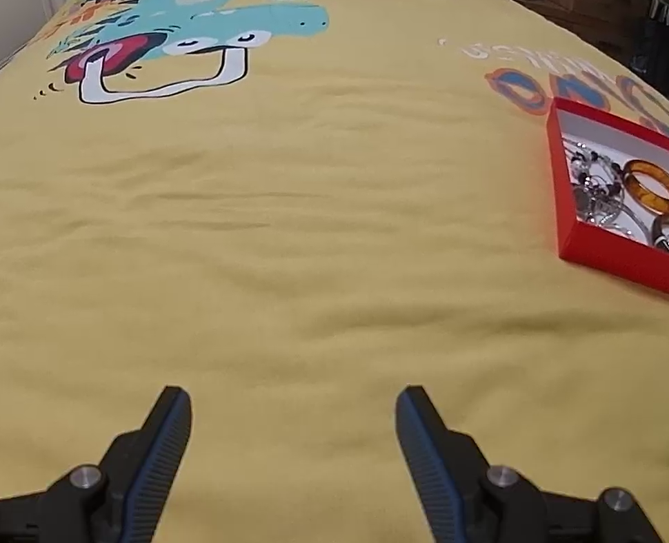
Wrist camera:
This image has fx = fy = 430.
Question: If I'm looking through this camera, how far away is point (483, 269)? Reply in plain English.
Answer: By my estimate, point (483, 269) is 26.6 centimetres from the camera.

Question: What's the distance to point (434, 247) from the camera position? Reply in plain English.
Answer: From the viewpoint of this photo, point (434, 247) is 28.0 centimetres away.

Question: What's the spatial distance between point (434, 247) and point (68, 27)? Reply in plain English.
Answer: Measured in 3D, the distance from point (434, 247) to point (68, 27) is 109.1 centimetres.

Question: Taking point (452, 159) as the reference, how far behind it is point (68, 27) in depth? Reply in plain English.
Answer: The camera's distance to point (68, 27) is greater than its distance to point (452, 159) by 45.3 centimetres.

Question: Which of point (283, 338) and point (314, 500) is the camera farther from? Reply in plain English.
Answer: Depth comparison of point (283, 338) and point (314, 500): the farther is point (283, 338).

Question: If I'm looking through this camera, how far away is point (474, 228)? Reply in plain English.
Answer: Along the camera's viewing axis, point (474, 228) is 29.1 centimetres out.

